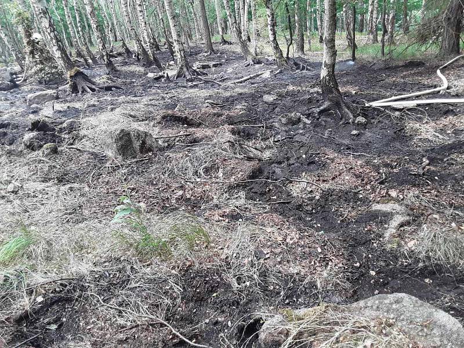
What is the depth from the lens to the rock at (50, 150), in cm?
547.7
